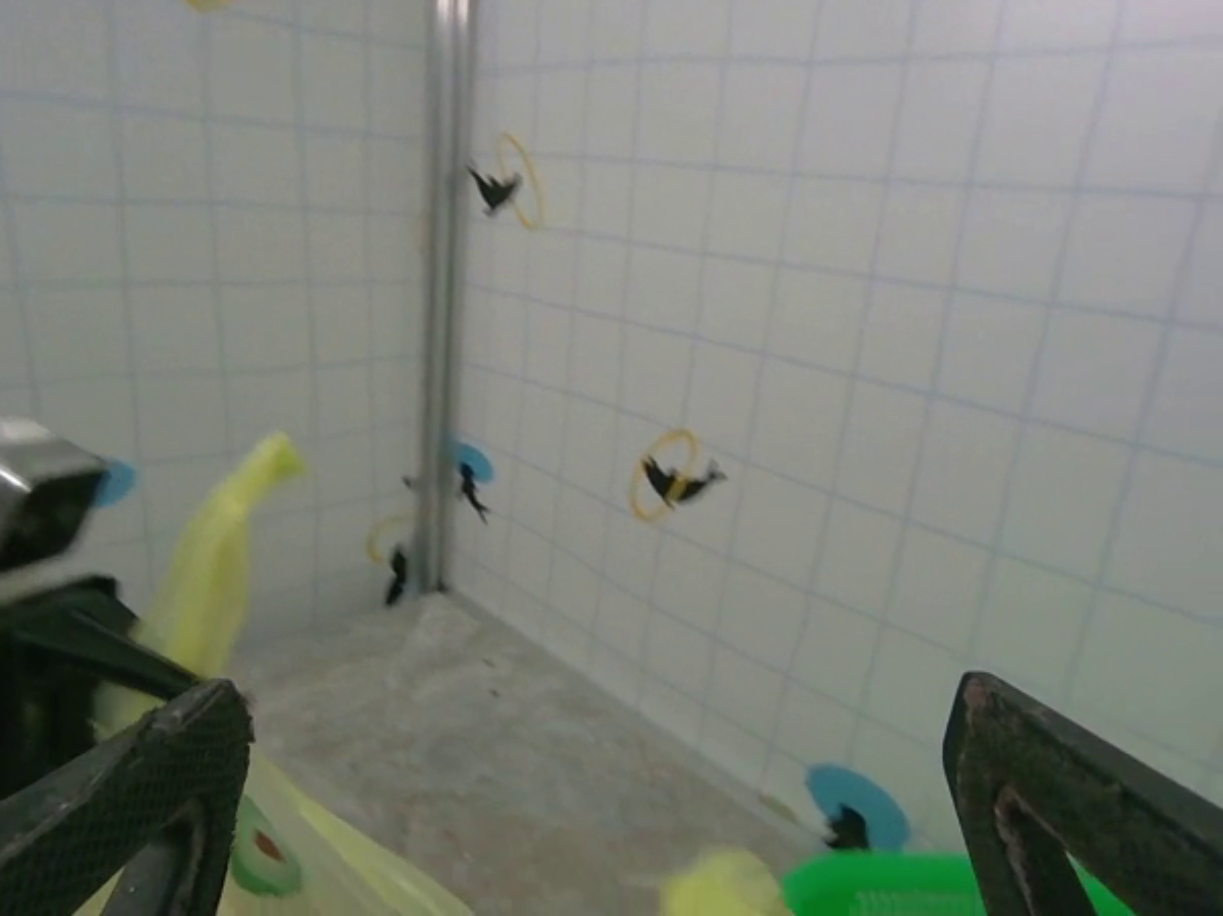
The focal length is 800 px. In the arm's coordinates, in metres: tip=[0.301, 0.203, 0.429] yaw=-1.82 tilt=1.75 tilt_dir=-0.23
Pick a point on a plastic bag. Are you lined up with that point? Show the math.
Plastic bag: pixel (299, 860)
Spot straight below the gripper: below the picture
Offset right in the picture ~ -0.099 m
Offset up in the picture ~ 0.165 m
Picture right, in the arm's axes = (cos(yaw), sin(yaw)) = (cos(-1.82), sin(-1.82)) = (-0.247, -0.969)
Picture up, in the arm's axes = (-sin(yaw), cos(yaw)) = (0.969, -0.247)
Move = offset right * picture right + offset up * picture up = -0.099 * (-0.247, -0.969) + 0.165 * (0.969, -0.247) = (0.184, 0.055) m
Target = tip + move = (0.301, 0.203) + (0.184, 0.055) = (0.485, 0.258) m
Length of the move = sqrt(0.184**2 + 0.055**2) = 0.192 m
Lined up (within 0.02 m)? 0.192 >= 0.02, so no
